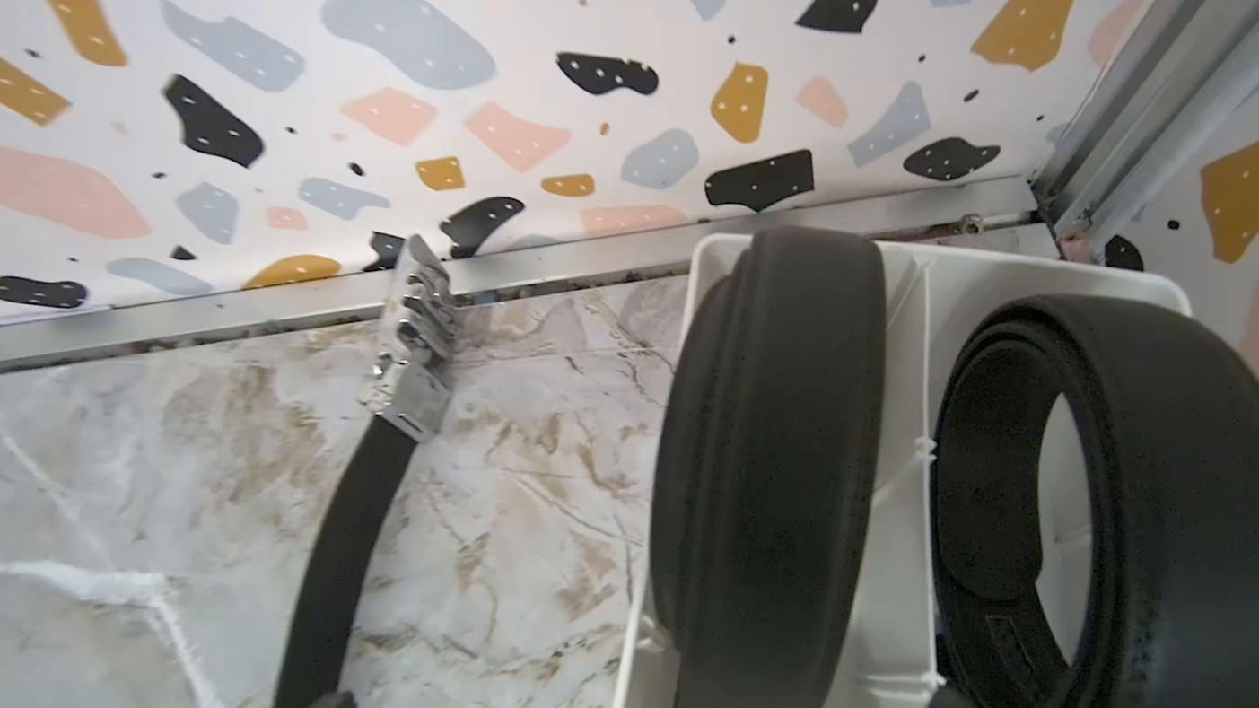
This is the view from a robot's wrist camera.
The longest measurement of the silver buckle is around 7.9 centimetres.
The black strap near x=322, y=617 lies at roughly 22.5 centimetres from the camera.
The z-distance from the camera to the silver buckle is 25.0 centimetres.
